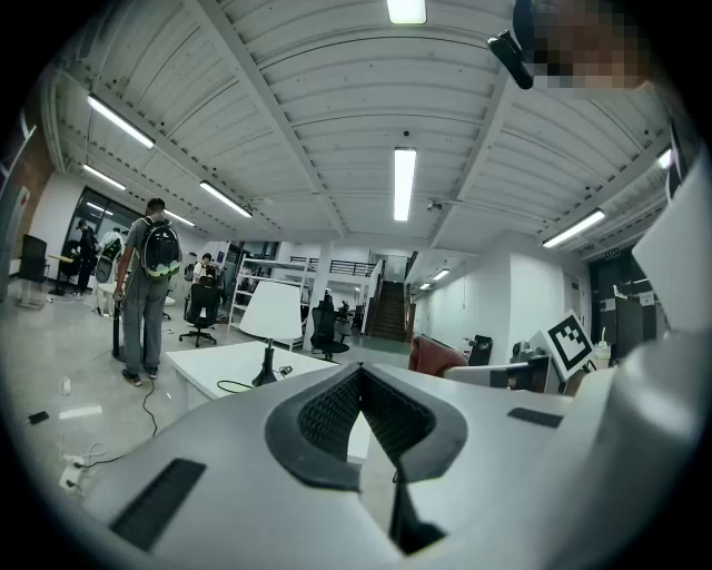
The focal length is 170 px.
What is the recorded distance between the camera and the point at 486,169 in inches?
57.90

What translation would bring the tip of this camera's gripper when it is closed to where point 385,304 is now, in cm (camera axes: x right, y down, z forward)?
(79.8, 55.3, 459.0)

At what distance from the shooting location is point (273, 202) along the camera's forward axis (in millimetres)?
2544

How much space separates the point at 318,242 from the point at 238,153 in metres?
2.537

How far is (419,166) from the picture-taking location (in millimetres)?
1752

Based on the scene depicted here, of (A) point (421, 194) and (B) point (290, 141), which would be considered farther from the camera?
(A) point (421, 194)

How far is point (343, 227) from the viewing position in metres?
3.632

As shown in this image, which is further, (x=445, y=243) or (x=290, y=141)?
(x=445, y=243)

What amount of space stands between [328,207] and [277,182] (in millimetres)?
986

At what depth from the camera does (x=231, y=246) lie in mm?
4888

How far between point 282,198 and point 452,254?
13.169 feet

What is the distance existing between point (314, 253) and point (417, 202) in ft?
12.495

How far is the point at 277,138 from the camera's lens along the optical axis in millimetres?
1582

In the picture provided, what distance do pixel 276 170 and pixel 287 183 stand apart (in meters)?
0.301

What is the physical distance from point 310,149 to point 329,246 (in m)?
2.317

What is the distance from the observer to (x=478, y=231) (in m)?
2.688

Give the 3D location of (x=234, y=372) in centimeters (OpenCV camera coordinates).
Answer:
(-50.7, 36.9, 55.6)

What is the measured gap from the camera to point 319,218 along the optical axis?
3.480m

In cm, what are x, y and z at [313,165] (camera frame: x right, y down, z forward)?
(-60.9, -163.9, 201.8)

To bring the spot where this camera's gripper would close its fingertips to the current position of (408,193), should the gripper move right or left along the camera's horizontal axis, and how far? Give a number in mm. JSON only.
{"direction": "right", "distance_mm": 584}

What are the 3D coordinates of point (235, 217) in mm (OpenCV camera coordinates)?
(-3161, -1704, 3650)

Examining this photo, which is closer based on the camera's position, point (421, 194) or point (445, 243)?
point (421, 194)

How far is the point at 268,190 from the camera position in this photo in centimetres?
265.7

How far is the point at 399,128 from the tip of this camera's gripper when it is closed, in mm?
2071

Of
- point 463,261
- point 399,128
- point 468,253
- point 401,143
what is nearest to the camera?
point 399,128

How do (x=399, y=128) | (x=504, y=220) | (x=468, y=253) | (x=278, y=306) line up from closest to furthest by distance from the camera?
(x=278, y=306) → (x=399, y=128) → (x=504, y=220) → (x=468, y=253)

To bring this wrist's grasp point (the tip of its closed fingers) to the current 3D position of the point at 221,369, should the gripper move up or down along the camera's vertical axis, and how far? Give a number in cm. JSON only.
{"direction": "down", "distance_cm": 30.6}
